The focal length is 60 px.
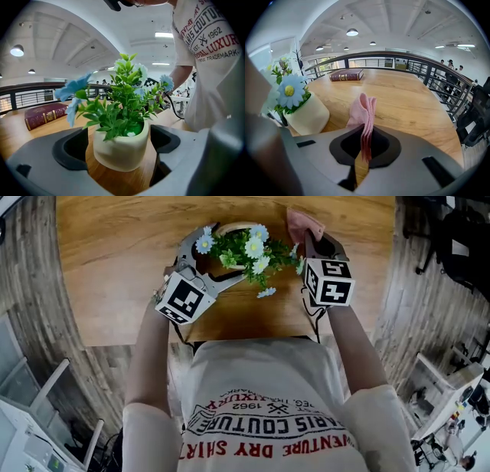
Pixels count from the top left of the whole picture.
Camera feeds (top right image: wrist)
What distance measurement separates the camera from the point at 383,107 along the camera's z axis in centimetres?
17.1

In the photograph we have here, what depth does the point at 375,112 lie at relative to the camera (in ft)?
0.522

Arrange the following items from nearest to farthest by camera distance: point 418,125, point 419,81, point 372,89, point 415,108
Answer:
point 418,125, point 415,108, point 372,89, point 419,81

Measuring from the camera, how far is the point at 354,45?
14.185ft

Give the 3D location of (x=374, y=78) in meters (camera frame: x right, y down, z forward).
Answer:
(0.044, -0.123, 0.387)

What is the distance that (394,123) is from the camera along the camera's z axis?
12.6 cm

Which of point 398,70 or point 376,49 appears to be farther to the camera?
point 376,49

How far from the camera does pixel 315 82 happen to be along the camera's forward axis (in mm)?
409

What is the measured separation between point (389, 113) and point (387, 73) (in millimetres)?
462

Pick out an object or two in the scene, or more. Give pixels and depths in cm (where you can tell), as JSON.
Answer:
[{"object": "cloth", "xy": [364, 111]}, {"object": "book", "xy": [346, 75], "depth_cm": 33.9}]

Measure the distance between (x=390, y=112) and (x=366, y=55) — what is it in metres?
0.797

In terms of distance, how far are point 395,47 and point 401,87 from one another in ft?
20.468

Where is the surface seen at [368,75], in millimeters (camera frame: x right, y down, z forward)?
(2, -163, 445)

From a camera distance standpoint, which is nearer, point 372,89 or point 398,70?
point 372,89

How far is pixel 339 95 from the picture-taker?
0.227 metres

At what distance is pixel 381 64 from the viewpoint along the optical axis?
5.084 metres

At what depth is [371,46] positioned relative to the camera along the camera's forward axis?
14.260 ft

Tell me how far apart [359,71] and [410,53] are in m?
0.667
